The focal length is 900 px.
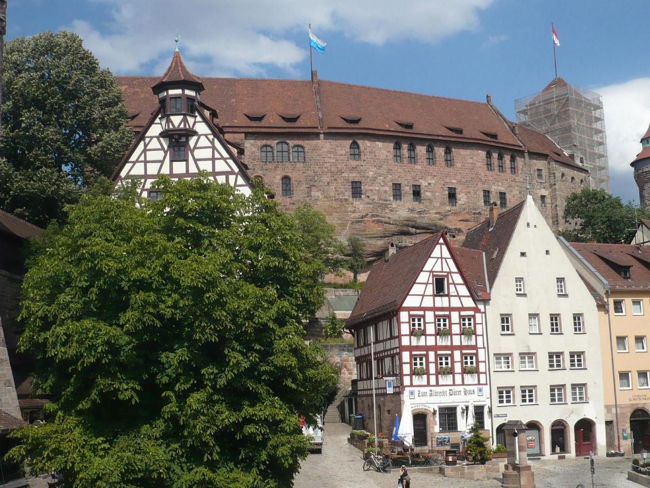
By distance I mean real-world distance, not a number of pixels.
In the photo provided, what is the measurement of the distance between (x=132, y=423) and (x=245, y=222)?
553 cm

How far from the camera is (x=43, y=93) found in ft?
161

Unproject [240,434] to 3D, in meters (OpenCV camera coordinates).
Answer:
(-1.89, 4.26, 20.26)

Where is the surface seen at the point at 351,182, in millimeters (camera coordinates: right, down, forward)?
(2235, -5063, 74517)

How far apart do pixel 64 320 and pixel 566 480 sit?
74.4 feet

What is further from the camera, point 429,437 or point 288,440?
point 429,437

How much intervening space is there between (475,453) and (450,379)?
7.14 metres

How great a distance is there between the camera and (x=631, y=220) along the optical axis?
233 ft

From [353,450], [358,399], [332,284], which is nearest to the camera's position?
[353,450]

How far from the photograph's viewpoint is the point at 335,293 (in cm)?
6029

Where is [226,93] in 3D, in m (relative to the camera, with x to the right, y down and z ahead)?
(-8.14, -12.50, 75.42)

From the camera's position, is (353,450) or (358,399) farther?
(358,399)

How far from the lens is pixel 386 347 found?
4421 centimetres

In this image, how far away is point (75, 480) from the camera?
19.3 meters

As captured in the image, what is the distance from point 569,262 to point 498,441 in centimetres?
1041

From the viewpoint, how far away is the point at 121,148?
51545 mm

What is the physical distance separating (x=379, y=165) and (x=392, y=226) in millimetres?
5223

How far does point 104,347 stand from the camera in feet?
64.2

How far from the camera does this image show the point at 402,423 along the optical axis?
4101cm

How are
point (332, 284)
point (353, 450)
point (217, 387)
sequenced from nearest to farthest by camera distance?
point (217, 387) → point (353, 450) → point (332, 284)

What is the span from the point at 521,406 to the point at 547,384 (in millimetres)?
2062

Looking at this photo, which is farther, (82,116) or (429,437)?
(82,116)

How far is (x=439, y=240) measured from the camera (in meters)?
44.0
